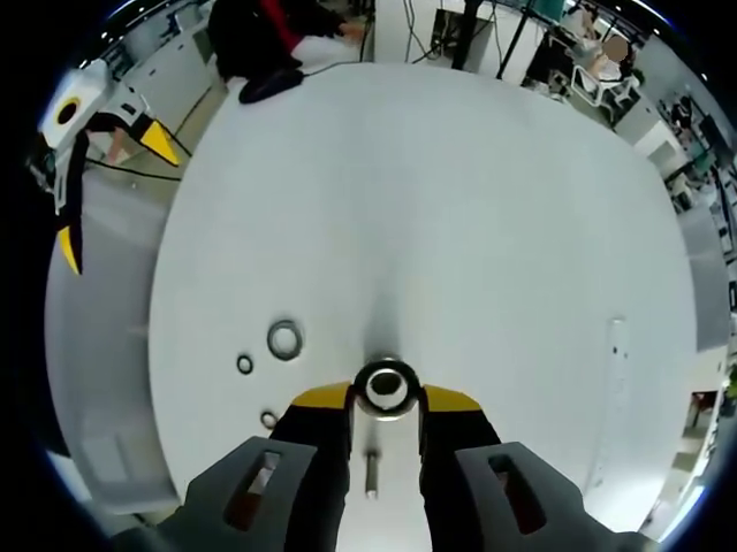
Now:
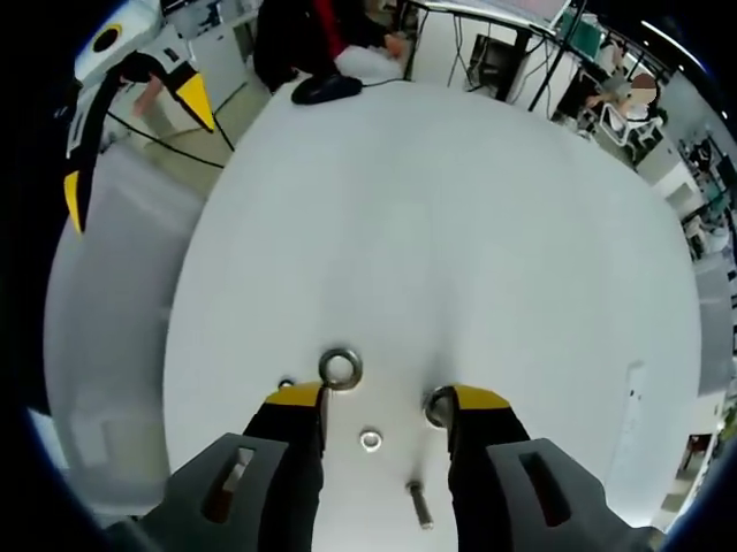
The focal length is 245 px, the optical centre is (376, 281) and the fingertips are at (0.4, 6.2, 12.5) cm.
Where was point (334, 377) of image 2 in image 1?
[280, 349]
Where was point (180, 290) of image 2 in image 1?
[154, 303]
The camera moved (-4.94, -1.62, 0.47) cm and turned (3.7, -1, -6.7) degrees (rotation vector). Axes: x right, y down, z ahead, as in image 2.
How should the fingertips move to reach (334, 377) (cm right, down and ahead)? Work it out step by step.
Match in image 1: (280, 349)
Lens distortion: too large to triangulate
Depth by eye ~ 18.3 cm
Right of the camera ~ -3.4 cm
Down from the camera ~ 7.7 cm
From the fingertips = (right, down, depth) - fingertips = (-3.4, 7.7, 18.3) - (0.4, 6.2, 12.5) = (-3.8, 1.5, 5.8) cm
Would closing now pinch that exact spot? no
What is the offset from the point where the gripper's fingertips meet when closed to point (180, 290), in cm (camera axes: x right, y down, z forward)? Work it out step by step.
Match in image 1: (154, 303)
Lens distortion: too large to triangulate
Depth by eye ~ 20.3 cm
Right of the camera ~ -21.4 cm
Down from the camera ~ 1.0 cm
From the fingertips = (right, down, depth) - fingertips = (-21.4, 1.0, 20.3) - (0.4, 6.2, 12.5) = (-21.8, -5.2, 7.8) cm
Would closing now pinch that exact spot? no
